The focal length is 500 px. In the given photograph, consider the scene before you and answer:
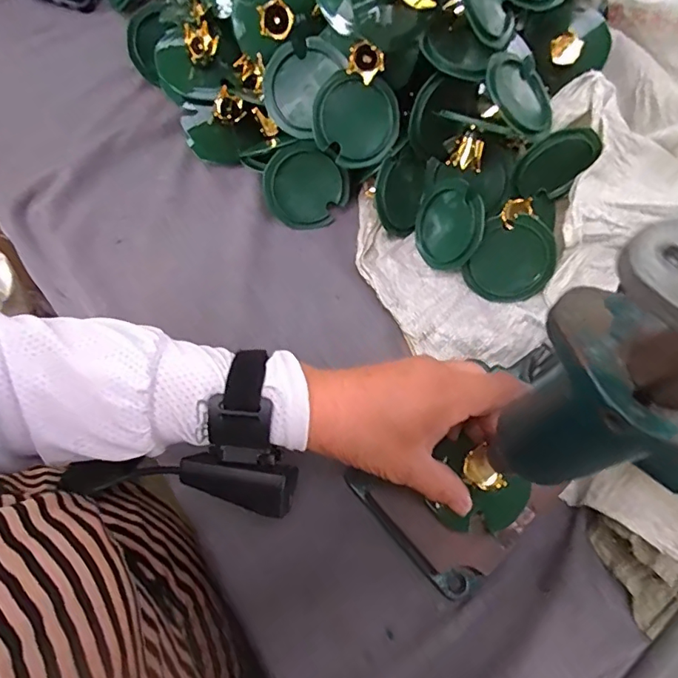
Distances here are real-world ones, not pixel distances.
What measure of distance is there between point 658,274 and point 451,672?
324 mm

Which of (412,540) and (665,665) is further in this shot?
(412,540)

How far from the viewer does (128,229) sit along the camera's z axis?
1.501 feet

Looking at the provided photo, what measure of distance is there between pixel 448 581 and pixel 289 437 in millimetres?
168

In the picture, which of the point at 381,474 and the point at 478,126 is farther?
the point at 478,126

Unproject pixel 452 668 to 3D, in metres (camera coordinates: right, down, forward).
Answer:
(0.076, 0.221, 0.333)

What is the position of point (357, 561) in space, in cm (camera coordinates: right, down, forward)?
(1.3, 16.1, 36.0)

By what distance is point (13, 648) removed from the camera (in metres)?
0.19

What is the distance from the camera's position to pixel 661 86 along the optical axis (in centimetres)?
48.6

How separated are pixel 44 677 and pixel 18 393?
0.428ft

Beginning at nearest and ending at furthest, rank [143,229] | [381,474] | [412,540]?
[381,474] < [412,540] < [143,229]

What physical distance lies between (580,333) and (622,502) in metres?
0.25

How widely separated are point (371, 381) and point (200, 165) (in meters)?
0.33

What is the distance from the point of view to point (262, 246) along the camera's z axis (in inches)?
17.62

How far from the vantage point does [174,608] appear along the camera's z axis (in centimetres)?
35.7

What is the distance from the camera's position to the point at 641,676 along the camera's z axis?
18.1 centimetres

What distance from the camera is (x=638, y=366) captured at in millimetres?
157

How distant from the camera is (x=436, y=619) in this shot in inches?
13.45

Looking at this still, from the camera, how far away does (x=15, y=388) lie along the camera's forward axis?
0.25m

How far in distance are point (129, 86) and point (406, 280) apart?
366mm

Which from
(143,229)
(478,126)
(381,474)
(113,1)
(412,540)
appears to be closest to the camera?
(381,474)

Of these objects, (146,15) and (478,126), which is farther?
(146,15)

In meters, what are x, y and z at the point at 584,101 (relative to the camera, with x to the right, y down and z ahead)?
(0.211, -0.204, 0.426)
